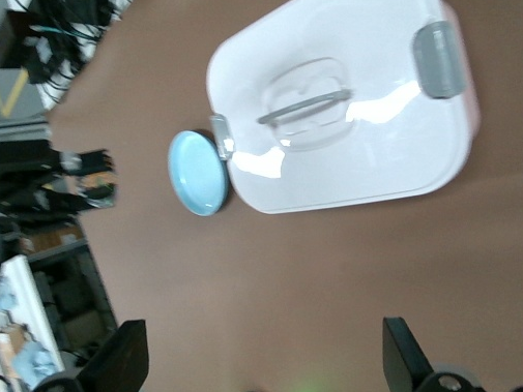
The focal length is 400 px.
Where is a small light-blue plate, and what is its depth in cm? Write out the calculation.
Pixel: (197, 173)
Endpoints: (188, 131), (208, 215)
Size in the image = sqrt((208 - 188)^2 + (215 - 131)^2) = 86 px
Physical size ≈ 18.8 cm
Distance = focal length * physical size / size in the image = 400 * 18.8 / 86 = 87.4 cm
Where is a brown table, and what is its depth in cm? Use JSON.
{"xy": [393, 281], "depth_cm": 62.5}
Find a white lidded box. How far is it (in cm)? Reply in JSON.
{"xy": [346, 144], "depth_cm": 44.5}
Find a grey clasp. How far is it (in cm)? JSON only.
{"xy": [437, 59], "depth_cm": 35.8}
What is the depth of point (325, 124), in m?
0.46
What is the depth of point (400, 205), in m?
0.59
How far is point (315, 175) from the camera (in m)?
0.48
